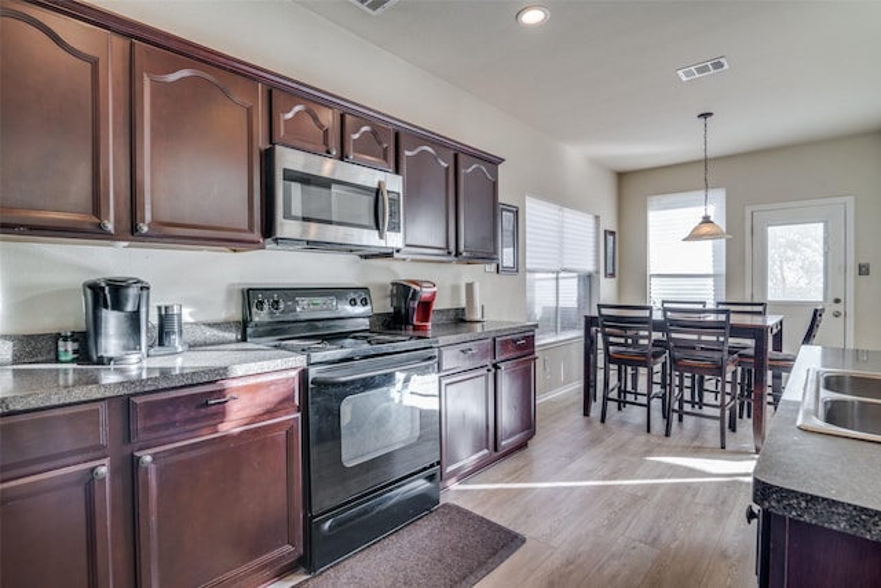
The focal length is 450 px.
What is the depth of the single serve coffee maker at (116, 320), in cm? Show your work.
Edge pixels: (114, 276), (114, 363)
Actual span ≈ 31.1 cm
Apparent span = 363 - 276 = 87 px
Distance from the camera = focal length · actual span / apparent span = 450 · 31.1 / 87 = 160.9 cm
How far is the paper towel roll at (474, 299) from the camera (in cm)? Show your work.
Edge pixels: (474, 281), (474, 322)
Actual span ≈ 30.1 cm
Apparent span = 322 - 281 = 41 px
Distance from the camera = focal length · actual span / apparent span = 450 · 30.1 / 41 = 330.4 cm
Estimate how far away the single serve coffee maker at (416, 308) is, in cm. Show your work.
Edge pixels: (413, 279), (413, 331)
Actual span ≈ 32.8 cm
Apparent span = 331 - 279 = 52 px
Distance from the camera = focal length · actual span / apparent span = 450 · 32.8 / 52 = 283.8 cm
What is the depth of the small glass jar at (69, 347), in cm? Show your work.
Edge pixels: (68, 331), (68, 362)
Actual span ≈ 11.5 cm
Apparent span = 362 - 331 = 31 px
Distance from the camera = focal length · actual span / apparent span = 450 · 11.5 / 31 = 166.9 cm
